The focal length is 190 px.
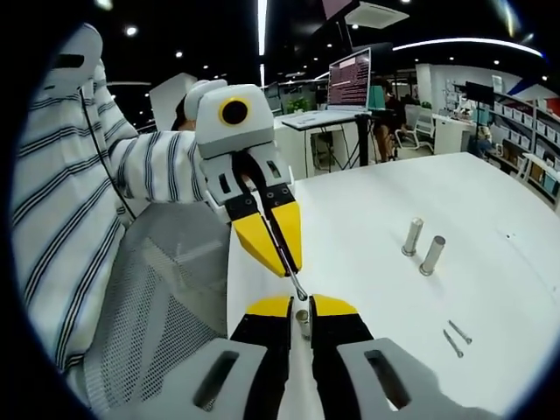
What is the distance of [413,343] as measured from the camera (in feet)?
0.473

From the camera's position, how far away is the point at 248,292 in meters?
0.259

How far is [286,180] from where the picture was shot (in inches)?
5.91

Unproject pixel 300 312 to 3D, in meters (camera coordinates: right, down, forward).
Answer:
(0.008, 0.094, 0.159)

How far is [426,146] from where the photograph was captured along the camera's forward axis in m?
2.678

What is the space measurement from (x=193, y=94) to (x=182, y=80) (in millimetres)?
4347

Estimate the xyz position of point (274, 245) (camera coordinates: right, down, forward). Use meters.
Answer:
(-0.011, 0.020, 0.115)

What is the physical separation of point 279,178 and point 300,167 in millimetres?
2003

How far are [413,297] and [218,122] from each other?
12.00 inches

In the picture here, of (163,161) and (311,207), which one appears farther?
(311,207)

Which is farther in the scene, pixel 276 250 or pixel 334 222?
pixel 334 222

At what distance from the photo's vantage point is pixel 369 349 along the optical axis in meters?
0.049

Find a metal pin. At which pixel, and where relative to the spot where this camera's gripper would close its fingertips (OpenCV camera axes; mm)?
(302, 320), offset (6, 40, 31)

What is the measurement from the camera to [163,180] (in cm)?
22.8

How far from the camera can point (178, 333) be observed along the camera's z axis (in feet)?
0.580

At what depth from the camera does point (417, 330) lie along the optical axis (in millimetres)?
156

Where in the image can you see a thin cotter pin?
[296,283]

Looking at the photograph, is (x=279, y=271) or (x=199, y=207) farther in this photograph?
(x=199, y=207)

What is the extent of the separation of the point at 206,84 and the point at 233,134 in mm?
64
